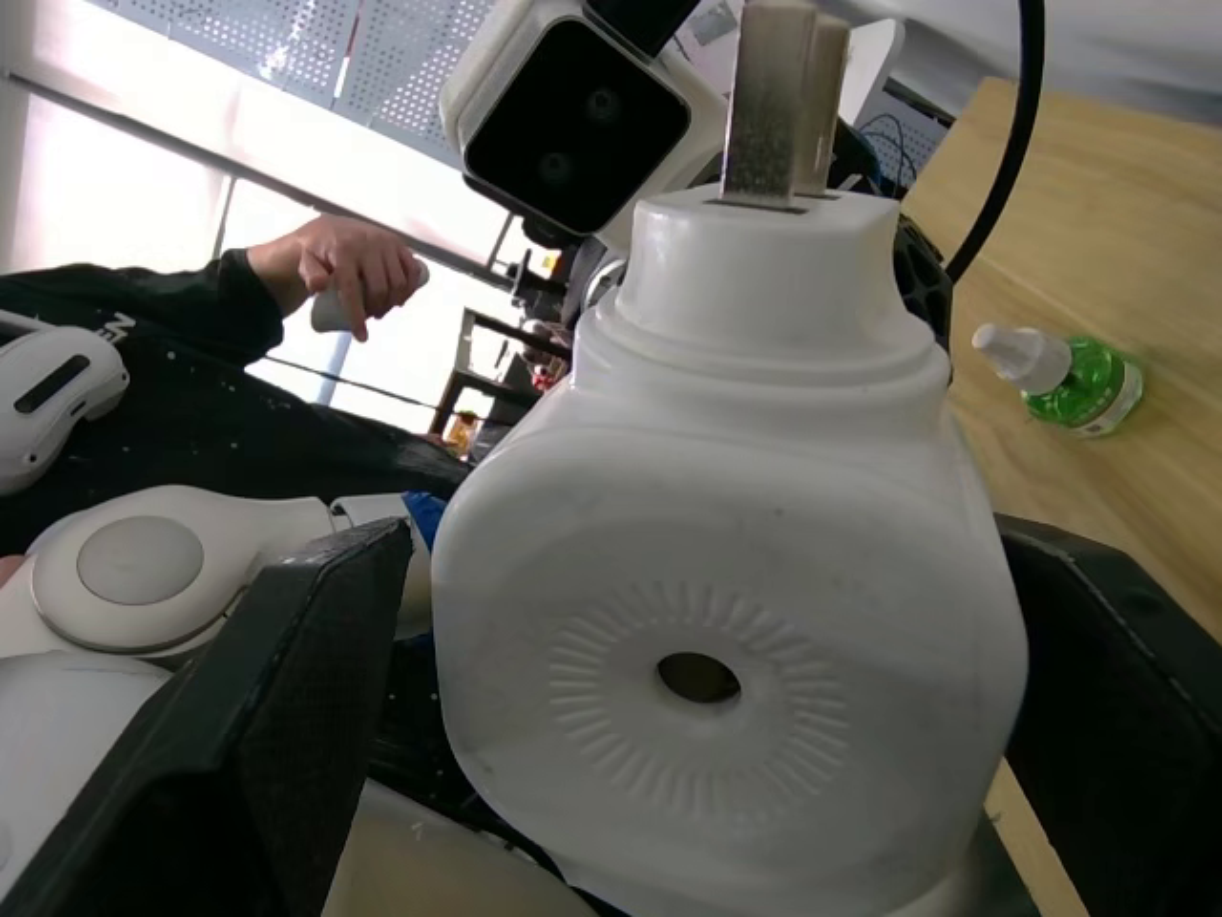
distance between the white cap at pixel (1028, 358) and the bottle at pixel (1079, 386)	1.4 inches
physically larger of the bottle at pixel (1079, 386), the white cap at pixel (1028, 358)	the bottle
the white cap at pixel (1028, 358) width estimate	1.0 inches
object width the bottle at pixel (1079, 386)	1.7 inches
